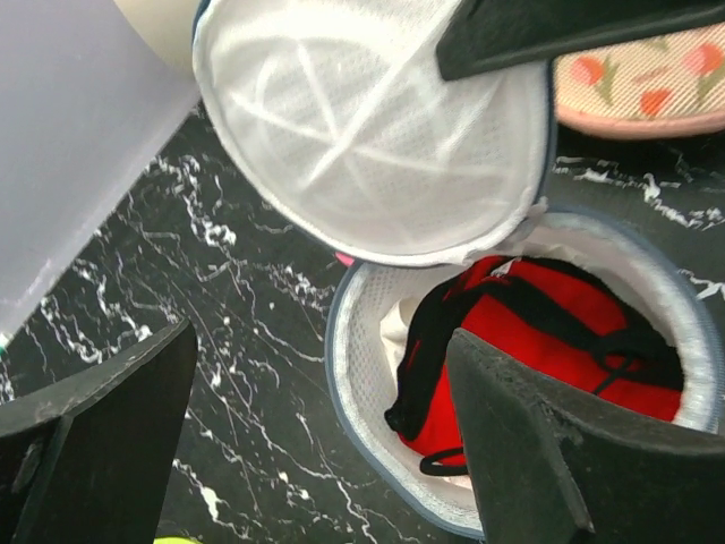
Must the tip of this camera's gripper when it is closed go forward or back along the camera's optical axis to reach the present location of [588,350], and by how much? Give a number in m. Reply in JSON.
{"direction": "forward", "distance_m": 0.111}

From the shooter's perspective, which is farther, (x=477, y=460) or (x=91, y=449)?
(x=477, y=460)

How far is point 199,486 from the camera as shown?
0.39 meters

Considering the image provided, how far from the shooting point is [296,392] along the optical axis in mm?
396

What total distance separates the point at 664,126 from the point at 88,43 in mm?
544

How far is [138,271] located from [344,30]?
43.9 centimetres

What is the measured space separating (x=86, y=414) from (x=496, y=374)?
0.08 metres

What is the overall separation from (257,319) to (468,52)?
0.33 meters

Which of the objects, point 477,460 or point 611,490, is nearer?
point 611,490

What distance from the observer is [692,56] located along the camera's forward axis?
34.3cm

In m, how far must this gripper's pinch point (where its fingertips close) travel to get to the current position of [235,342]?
0.31

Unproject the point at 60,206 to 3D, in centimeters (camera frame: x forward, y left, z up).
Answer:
(55.9, 36.3, 7.8)

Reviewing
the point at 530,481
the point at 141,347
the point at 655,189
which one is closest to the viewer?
the point at 530,481

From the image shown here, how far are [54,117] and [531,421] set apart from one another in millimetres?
596

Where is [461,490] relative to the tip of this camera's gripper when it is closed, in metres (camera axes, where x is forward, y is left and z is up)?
(0.091, -0.061, -0.086)

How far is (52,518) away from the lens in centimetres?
7.0

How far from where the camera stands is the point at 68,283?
0.56 meters

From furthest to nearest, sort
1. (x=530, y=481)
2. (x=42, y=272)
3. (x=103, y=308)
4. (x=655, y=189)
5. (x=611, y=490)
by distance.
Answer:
(x=42, y=272), (x=103, y=308), (x=655, y=189), (x=530, y=481), (x=611, y=490)

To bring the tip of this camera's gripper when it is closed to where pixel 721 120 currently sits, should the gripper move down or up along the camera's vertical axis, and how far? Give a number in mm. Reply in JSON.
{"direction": "up", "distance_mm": 116}

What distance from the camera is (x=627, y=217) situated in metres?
0.36

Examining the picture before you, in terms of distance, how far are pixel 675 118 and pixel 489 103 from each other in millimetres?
239

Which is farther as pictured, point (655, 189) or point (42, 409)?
point (655, 189)

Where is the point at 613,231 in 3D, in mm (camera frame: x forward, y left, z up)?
(233, -115, 18)

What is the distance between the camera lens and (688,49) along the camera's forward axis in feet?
1.14

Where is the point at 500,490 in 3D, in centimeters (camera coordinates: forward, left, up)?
(10.5, -2.9, -4.6)

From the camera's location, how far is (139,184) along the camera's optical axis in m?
0.58

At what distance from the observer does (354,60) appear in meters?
0.16
